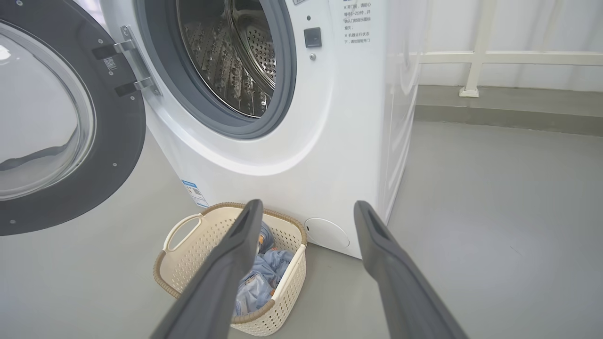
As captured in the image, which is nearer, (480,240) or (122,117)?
(122,117)

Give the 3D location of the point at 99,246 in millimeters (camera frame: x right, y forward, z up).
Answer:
(-660, 743, -194)

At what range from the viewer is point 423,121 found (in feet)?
3.354

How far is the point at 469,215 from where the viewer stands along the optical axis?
601 millimetres

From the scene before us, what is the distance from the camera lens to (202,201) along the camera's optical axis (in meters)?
0.737

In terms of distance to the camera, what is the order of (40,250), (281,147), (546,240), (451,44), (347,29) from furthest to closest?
(451,44), (40,250), (546,240), (281,147), (347,29)

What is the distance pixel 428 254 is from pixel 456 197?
8.94 inches

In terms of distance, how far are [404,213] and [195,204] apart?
694mm

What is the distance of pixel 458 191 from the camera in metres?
0.672

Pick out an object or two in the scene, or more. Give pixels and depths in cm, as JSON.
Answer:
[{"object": "door hinges", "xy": [134, 61], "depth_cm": 46.6}]

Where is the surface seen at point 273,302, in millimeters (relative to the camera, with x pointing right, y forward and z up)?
(-42, 370, -185)

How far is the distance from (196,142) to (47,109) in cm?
26.3

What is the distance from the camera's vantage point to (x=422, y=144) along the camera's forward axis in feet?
2.915

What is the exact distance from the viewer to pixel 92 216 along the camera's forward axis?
87.3 centimetres

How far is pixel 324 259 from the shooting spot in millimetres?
574

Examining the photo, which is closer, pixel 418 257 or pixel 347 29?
pixel 347 29

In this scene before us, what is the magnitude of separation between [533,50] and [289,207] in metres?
1.154

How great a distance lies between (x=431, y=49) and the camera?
100.2 cm
